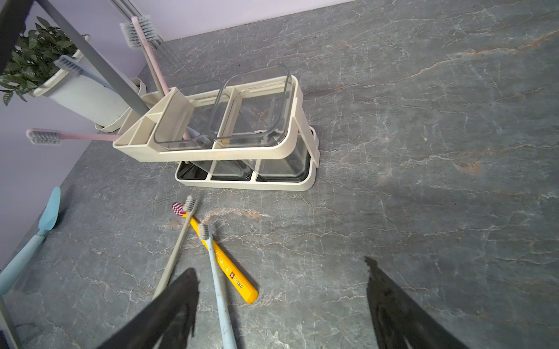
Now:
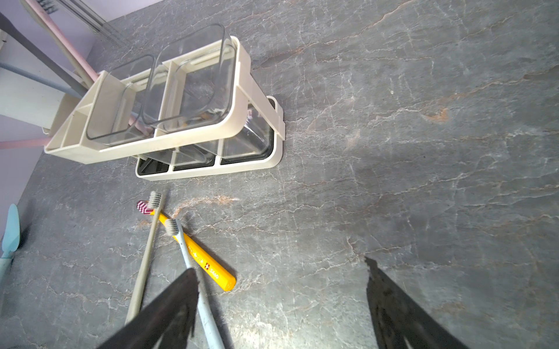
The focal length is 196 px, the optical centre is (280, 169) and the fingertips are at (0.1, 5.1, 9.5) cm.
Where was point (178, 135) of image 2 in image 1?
[234, 150]
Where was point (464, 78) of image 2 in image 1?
[498, 136]
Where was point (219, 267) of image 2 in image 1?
[243, 278]
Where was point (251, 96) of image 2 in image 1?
[301, 127]
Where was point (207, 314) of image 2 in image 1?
[226, 323]
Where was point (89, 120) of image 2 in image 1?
[157, 126]
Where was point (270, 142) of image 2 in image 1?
[306, 167]
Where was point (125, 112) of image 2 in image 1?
[183, 123]
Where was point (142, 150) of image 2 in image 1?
[196, 158]
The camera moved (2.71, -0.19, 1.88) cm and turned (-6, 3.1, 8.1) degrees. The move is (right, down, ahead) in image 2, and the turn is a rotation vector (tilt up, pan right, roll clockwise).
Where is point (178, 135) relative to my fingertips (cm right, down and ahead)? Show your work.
Same point in image 1: (234, 150)
Lens distortion: small
Without the rotation = (234, 150) rotated by (6, -3.1, -8.1) degrees = (218, 136)
Disparity in x = 218 − 178 = 40 px
Pixels from centre = 218 − 280 = -62 px
Depth = (focal length × move right − pixels from centre × move ahead) ÷ disparity = (196 × 2.71 − (-62) × 1.88) ÷ 40 = (531.16 − (-116.56)) ÷ 40 = 647.72 ÷ 40 = 16.2 cm
Right of the camera = (x − centre x) × depth ÷ focal length = (178 − 280) × 16.2 ÷ 196 = -8.4 cm
Down from the camera = (y − centre y) × depth ÷ focal length = (135 − 169) × 16.2 ÷ 196 = -2.8 cm
Offset = (right, down, depth) − fingertips = (-8.4, -2.8, 16.2) − (0.1, 5.1, 9.5) = (-8.5, -7.9, 6.7) cm
Would the fingertips close on that exact spot? no
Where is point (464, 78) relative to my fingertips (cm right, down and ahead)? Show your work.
Same point in image 1: (498, 136)
Lens distortion: small, but non-square pixels can throw off triangulation
Depth ≈ 18.3 cm
Right of the camera ≈ 17.2 cm
Down from the camera ≈ -8.0 cm
Offset = (right, down, depth) − fingertips = (17.2, -8.0, 18.3) − (0.1, 5.1, 9.5) = (17.1, -13.1, 8.8) cm
Would the fingertips close on that exact spot? no
